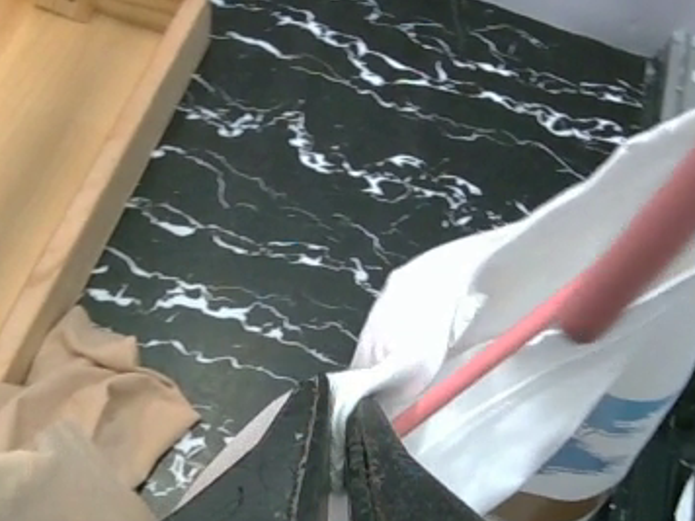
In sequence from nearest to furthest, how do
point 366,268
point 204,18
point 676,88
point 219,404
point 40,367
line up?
point 40,367
point 219,404
point 366,268
point 204,18
point 676,88

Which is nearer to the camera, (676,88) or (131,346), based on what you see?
(131,346)

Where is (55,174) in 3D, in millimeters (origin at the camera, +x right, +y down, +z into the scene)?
(-215, -63, 568)

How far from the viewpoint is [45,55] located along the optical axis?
24.42 inches

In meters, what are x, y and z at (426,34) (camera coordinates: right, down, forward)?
(0.072, -0.206, 0.713)

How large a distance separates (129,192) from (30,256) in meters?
0.087

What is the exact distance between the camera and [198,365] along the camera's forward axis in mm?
520

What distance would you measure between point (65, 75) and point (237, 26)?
0.153 m

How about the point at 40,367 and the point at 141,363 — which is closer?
the point at 40,367

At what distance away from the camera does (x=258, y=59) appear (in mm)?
663

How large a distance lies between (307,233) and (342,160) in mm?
76

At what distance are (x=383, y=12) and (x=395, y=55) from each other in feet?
0.168

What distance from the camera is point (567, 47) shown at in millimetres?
737

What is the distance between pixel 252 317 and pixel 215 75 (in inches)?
8.79

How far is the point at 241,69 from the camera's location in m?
0.655

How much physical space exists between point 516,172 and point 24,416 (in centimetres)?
43.0

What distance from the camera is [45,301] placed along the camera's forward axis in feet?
1.553

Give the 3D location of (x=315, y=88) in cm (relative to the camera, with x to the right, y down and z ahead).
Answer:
(-2.7, -14.4, 65.8)

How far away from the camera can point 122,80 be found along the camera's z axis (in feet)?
2.037

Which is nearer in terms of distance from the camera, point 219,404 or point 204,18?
point 219,404

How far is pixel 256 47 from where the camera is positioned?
66.9cm

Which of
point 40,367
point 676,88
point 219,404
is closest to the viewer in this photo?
point 40,367

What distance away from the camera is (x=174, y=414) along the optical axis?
0.492 meters
